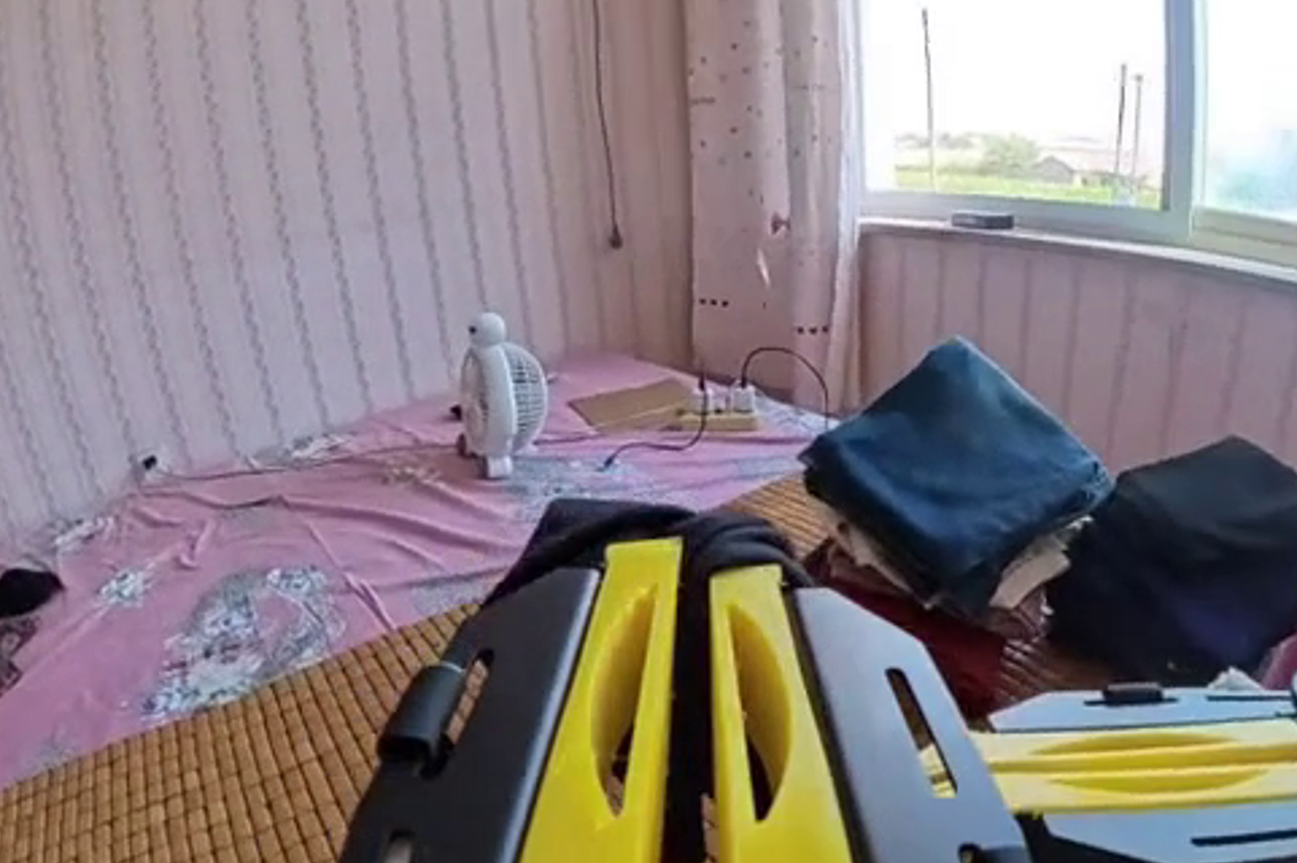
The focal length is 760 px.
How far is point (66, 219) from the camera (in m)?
1.82
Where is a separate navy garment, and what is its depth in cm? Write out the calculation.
Location: (955, 467)
Endpoints: (876, 396), (1028, 549)
Apparent span = sqrt((1028 - 876)**2 + (549 - 396)**2) = 216 px
Physical span ~ 31.3 cm
Distance from the camera = focal length * physical span / apparent span = 760 * 31.3 / 216 = 110.1 cm
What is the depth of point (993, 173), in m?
2.44
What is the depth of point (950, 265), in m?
2.40
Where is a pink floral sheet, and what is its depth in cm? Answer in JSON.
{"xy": [182, 594], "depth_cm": 158.6}
